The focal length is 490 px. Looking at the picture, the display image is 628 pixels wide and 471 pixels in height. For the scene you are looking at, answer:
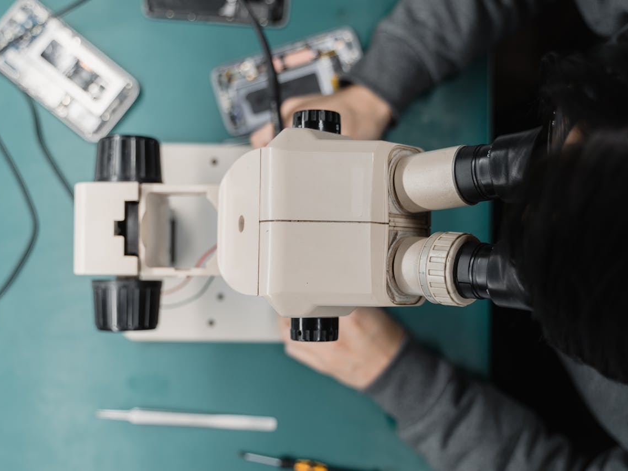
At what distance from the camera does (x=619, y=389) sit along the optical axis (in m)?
0.55

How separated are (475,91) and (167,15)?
45cm

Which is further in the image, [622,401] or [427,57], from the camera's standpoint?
[427,57]

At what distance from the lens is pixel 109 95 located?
0.66m

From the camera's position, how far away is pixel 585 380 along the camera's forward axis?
0.60 metres

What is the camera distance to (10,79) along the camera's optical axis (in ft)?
2.17

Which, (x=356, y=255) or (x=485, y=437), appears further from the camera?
(x=485, y=437)

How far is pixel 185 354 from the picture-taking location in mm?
669

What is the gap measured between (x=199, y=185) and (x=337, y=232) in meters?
0.17

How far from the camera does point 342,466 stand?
667 mm

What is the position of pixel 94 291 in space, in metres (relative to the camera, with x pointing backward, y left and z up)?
(-0.50, 0.22, -0.06)

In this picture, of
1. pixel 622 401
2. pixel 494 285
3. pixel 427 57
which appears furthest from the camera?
pixel 427 57

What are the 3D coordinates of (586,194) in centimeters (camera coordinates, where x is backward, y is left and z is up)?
(-23, -13, 2)

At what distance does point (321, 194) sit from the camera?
36 centimetres

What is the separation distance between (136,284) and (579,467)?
0.57 meters

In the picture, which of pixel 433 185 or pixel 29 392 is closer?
pixel 433 185

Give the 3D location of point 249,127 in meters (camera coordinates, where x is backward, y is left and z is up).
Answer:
(-0.68, 0.09, 0.15)

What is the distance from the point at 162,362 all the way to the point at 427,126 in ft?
1.62

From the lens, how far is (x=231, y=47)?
683 millimetres

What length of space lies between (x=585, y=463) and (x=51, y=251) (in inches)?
29.5

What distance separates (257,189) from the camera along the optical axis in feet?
1.22

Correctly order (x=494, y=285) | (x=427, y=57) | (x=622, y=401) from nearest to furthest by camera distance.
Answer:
1. (x=494, y=285)
2. (x=622, y=401)
3. (x=427, y=57)

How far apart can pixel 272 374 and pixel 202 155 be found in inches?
12.3
